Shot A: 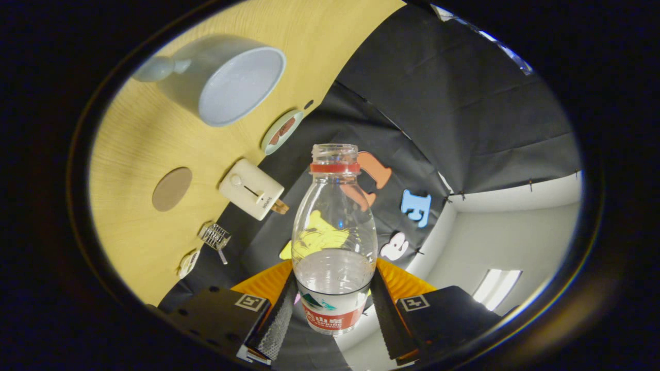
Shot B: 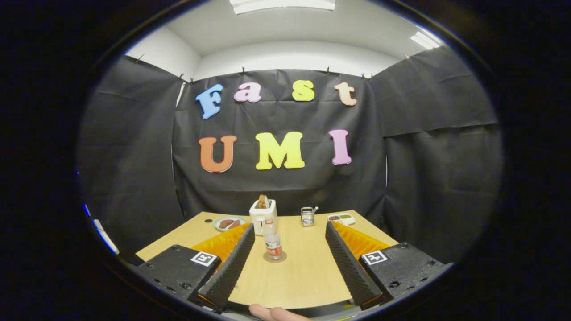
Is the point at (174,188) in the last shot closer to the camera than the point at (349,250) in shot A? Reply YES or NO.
NO
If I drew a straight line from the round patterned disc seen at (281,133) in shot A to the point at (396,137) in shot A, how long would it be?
76.5 cm
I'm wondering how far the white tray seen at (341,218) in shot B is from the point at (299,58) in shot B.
168.1 cm
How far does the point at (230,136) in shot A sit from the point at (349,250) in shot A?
32.2 cm
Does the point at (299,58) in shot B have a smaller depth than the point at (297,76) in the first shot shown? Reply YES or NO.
NO
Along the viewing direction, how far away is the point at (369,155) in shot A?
94.5 cm
